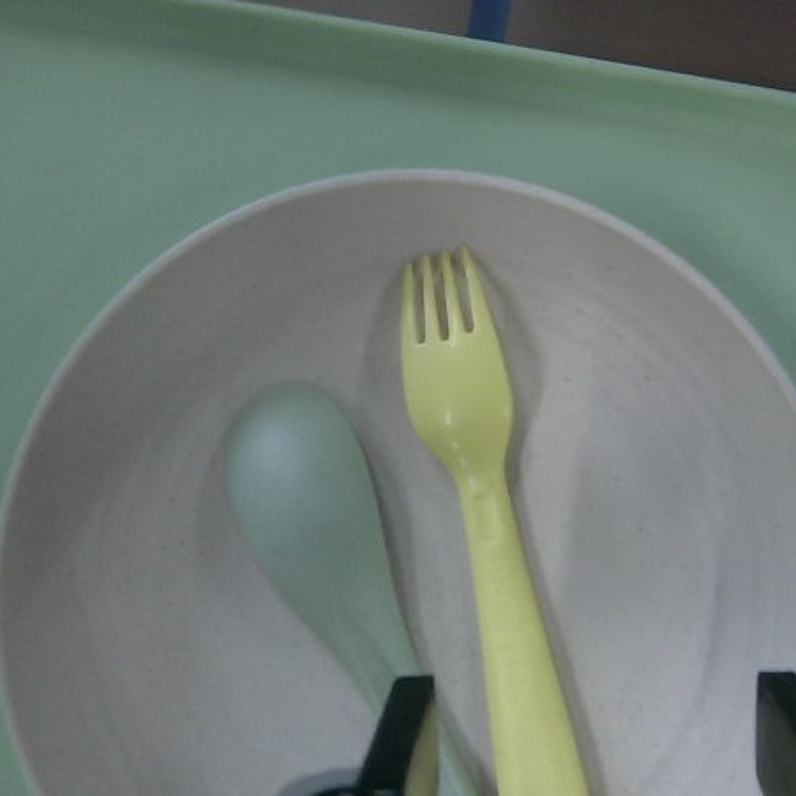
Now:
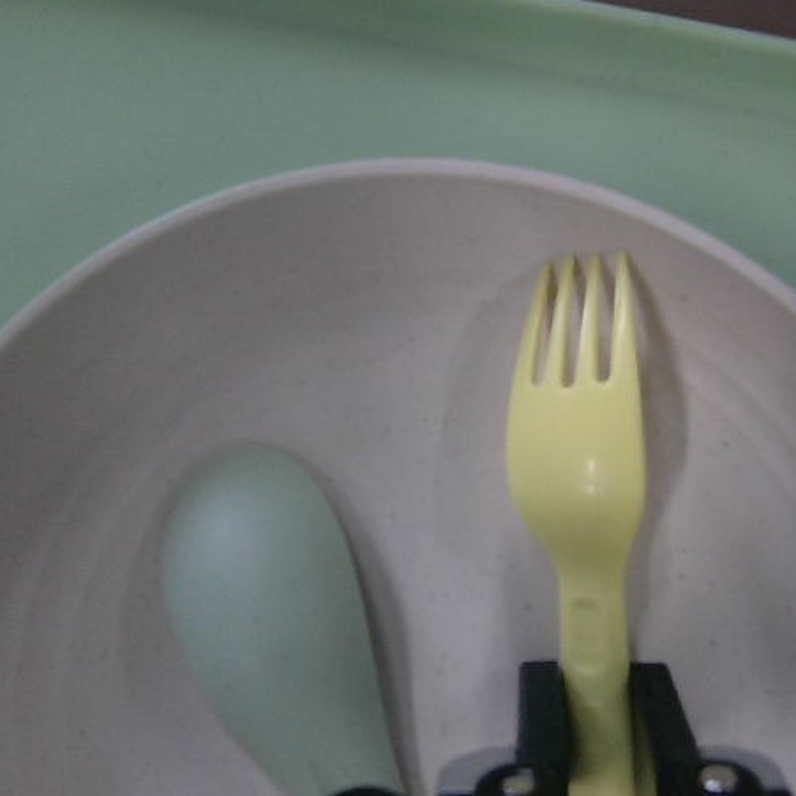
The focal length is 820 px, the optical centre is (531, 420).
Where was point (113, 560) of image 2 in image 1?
[190, 471]
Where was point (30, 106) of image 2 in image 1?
[124, 133]
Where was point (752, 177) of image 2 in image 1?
[666, 174]
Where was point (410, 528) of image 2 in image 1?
[411, 443]
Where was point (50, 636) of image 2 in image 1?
[143, 528]
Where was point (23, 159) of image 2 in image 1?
[120, 173]
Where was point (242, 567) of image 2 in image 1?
[286, 474]
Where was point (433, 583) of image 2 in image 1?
[429, 484]
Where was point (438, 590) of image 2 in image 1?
[433, 490]
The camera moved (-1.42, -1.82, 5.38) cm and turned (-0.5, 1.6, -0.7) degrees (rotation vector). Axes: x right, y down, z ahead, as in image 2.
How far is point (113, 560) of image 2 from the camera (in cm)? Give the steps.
Same point in image 1: (190, 471)
Lens distortion: small
Without the rotation = (190, 471) rotated by (0.5, -1.6, 0.7) degrees = (162, 460)
Shift in y = 460 - 560 = -100 px
Pixels from centre = 460 - 420 = 40 px
Depth = (focal length * move down - pixels from centre * move ahead) / shift = (820 * (-1.82) - 40 * 5.38) / (-100) = (-1492.4 - 215.2) / (-100) = -1707.6 / (-100) = 17.1 cm
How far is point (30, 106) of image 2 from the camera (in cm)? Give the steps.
Same point in image 1: (124, 133)
Lens distortion: small
Without the rotation = (124, 133) rotated by (0.5, -1.6, 0.7) degrees = (97, 116)
Shift in x = 97 - 30 = 67 px
Pixels from centre = 97 - 531 = -434 px
Depth = (focal length * move right - pixels from centre * move ahead) / shift = (820 * (-1.42) - (-434) * 5.38) / 67 = (-1164.4 - (-2334.92)) / 67 = 1170.52 / 67 = 17.5 cm
